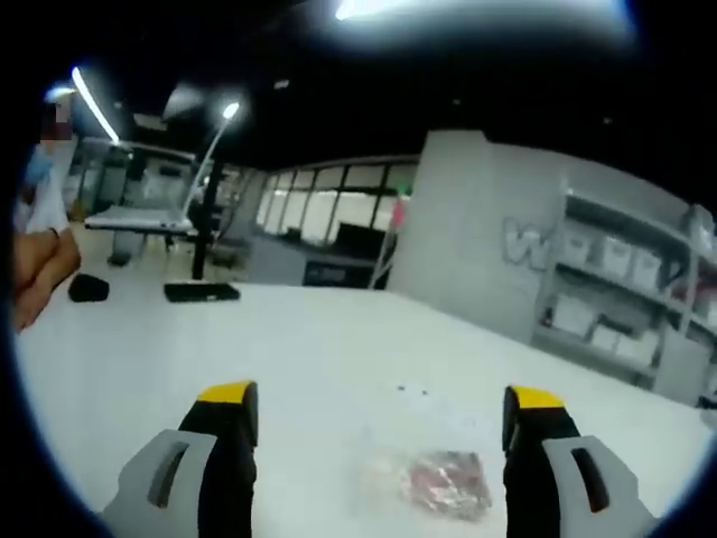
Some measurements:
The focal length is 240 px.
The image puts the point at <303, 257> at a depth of 2.0 metres.
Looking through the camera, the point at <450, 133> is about 2.4 metres away.
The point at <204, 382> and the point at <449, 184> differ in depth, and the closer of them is the point at <204, 382>.
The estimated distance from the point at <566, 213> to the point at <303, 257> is 2.5 metres.
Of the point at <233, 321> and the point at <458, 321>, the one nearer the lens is the point at <233, 321>.
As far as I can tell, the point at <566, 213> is 1.6 metres from the camera.
